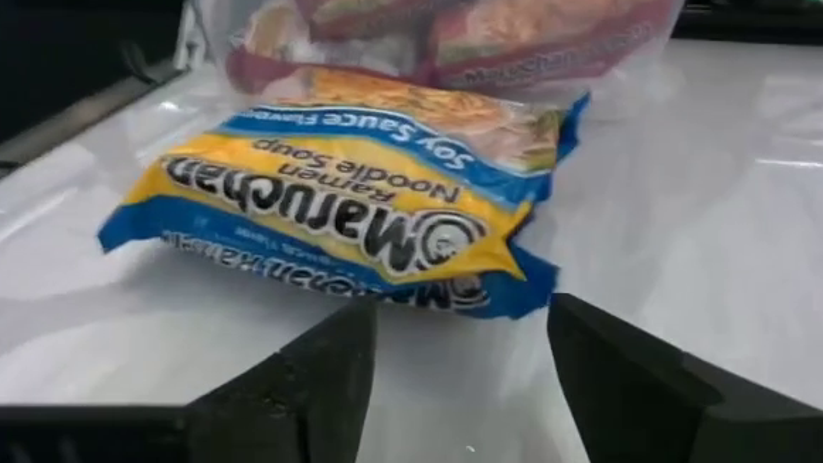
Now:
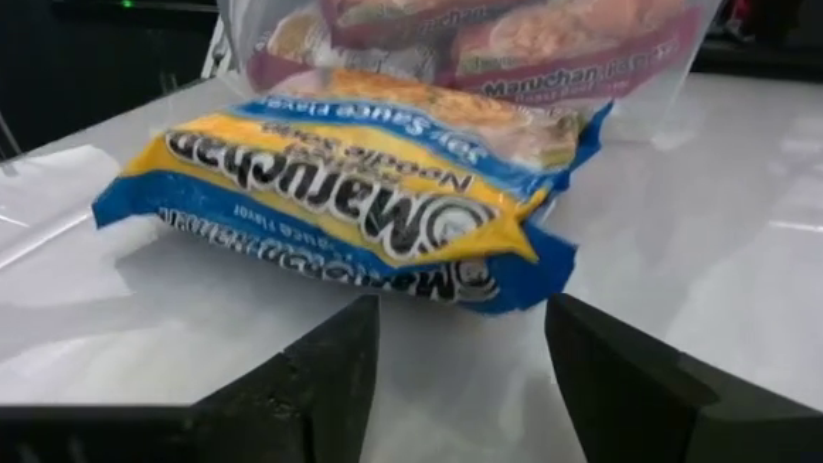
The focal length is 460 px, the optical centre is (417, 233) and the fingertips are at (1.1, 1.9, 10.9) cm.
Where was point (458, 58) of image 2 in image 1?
[437, 48]
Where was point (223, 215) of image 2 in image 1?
[225, 236]
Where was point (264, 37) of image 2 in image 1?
[239, 32]
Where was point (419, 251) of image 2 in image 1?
[416, 268]
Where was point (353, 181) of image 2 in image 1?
[349, 203]
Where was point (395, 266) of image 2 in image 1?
[395, 283]
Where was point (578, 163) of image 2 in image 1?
[560, 159]
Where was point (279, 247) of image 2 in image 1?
[283, 265]
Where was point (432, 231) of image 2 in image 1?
[427, 247]
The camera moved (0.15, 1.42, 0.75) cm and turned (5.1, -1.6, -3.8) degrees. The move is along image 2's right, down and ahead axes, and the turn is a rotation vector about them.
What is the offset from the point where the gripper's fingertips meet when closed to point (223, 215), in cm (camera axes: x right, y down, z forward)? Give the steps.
Same point in image 1: (225, 236)
Lens distortion: small
Corrected for the turn = (225, 236) rotated by (-5.1, 1.6, 3.8) degrees = (238, 265)
Parallax in y = 265 - 215 = 50 px
Pixels from centre = 265 - 233 = 32 px
Depth = (focal length * move down - pixels from centre * move ahead) / parallax = (460 * 1.42 - 32 * 0.75) / 50 = (653.2 - 24) / 50 = 629.2 / 50 = 12.6 cm
Right of the camera = (x - centre x) * depth / focal length = (223 - 417) * 12.6 / 460 = -5.3 cm
Down from the camera = (y - centre y) * depth / focal length = (215 - 233) * 12.6 / 460 = -0.5 cm
Offset = (right, down, depth) - fingertips = (-5.3, -0.5, 12.6) - (1.1, 1.9, 10.9) = (-6.4, -2.4, 1.7) cm
Between the fingers? no
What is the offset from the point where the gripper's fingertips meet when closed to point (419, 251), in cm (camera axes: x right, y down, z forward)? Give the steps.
Same point in image 1: (416, 268)
Lens distortion: small
Corrected for the turn = (416, 268) rotated by (-5.1, 1.6, 3.8) degrees = (425, 310)
Parallax in y = 310 - 251 = 59 px
Pixels from centre = 310 - 233 = 77 px
Depth = (focal length * move down - pixels from centre * move ahead) / parallax = (460 * 1.42 - 77 * 0.75) / 59 = (653.2 - 57.75) / 59 = 595.45 / 59 = 10.1 cm
Right of the camera = (x - centre x) * depth / focal length = (419 - 417) * 10.1 / 460 = 0.0 cm
Down from the camera = (y - centre y) * depth / focal length = (251 - 233) * 10.1 / 460 = 0.4 cm
Offset = (right, down, depth) - fingertips = (0.0, 0.4, 10.1) - (1.1, 1.9, 10.9) = (-1.1, -1.5, -0.8) cm
Between the fingers? maybe
